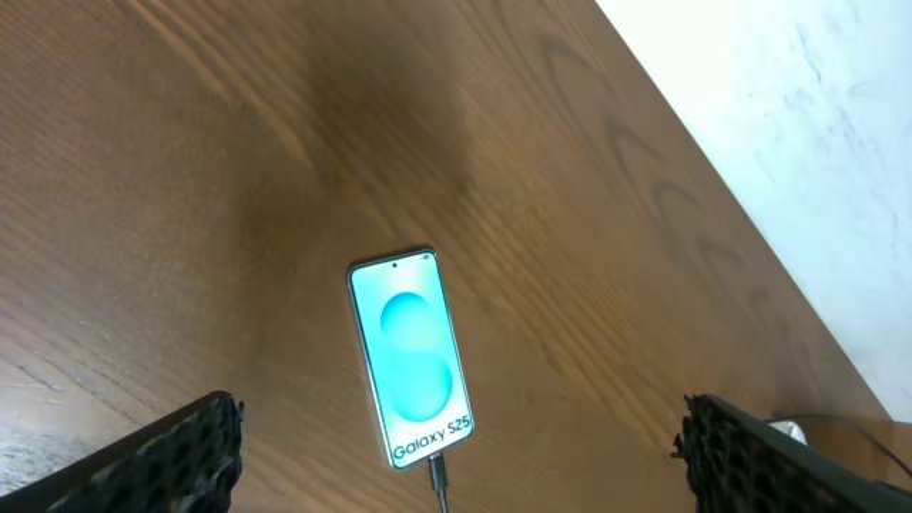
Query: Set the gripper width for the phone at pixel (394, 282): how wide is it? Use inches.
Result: 2.7 inches
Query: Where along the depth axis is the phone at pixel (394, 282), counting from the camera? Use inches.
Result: 13.0 inches
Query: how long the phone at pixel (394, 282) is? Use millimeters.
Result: 146 millimeters
